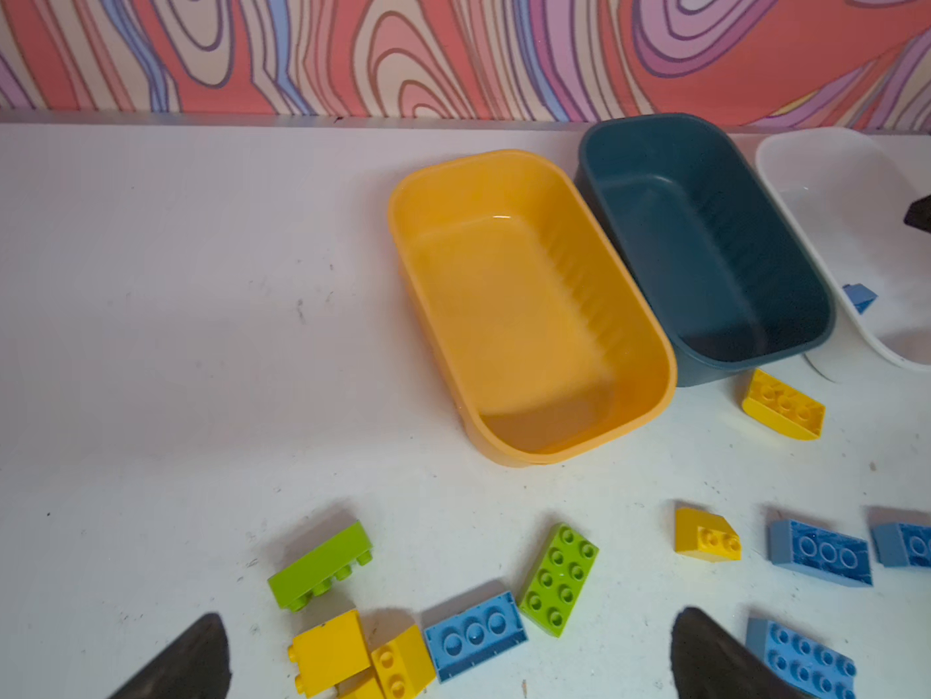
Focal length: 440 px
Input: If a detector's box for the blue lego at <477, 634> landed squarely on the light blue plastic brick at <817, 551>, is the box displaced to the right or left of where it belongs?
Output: right
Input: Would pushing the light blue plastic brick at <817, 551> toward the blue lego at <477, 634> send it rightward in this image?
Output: no
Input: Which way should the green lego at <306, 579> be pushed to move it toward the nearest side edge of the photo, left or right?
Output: left
